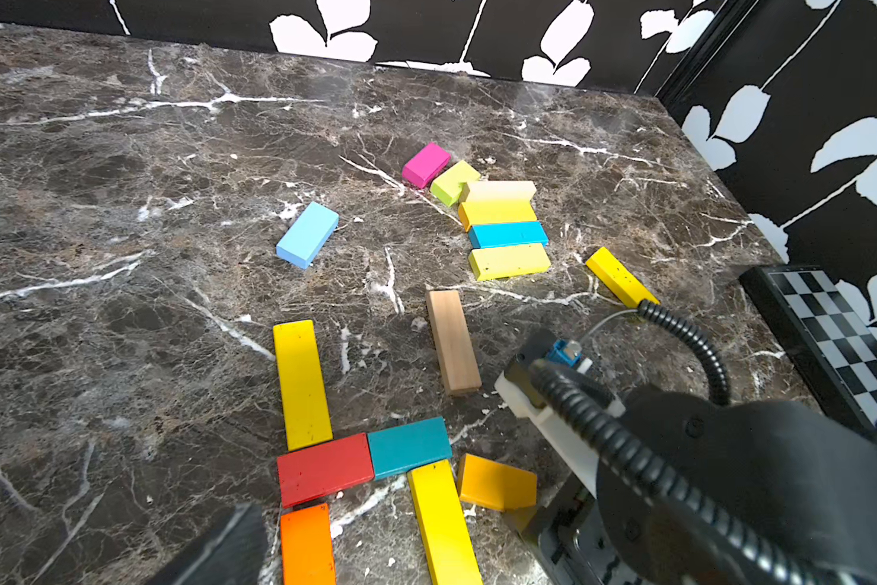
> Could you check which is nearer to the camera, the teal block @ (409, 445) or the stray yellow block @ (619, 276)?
the teal block
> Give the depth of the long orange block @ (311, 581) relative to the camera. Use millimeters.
238 mm
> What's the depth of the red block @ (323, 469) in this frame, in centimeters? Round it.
27 cm
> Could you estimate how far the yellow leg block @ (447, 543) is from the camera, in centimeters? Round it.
27 cm
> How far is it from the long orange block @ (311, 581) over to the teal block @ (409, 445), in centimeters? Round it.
10 cm
